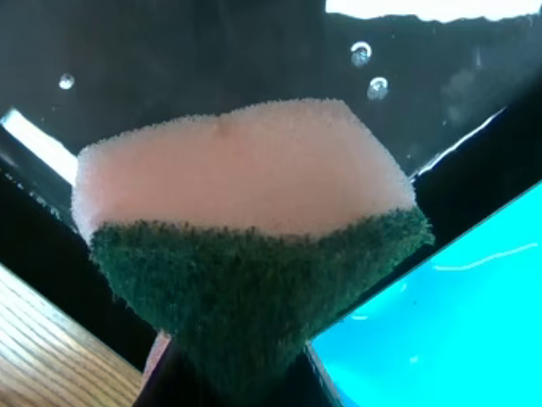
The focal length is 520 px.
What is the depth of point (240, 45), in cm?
20.0
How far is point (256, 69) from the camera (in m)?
0.20
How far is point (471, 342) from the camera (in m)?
0.25
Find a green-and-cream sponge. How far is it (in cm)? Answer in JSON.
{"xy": [248, 217], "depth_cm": 6.9}
